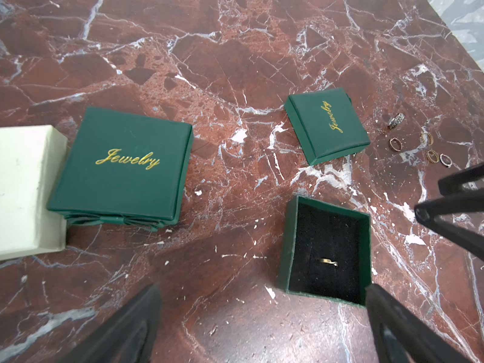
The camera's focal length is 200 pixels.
What planar move lines the claw up with the big box located at (120, 163), no forward motion in centimetres?
Answer: Left 11.6cm and up 2.6cm.
How far in front of the tool tip does the big box located at (120, 163) sit along the tool axis, ignoring sideways offset in centimetres?
Answer: Around 8.9cm.
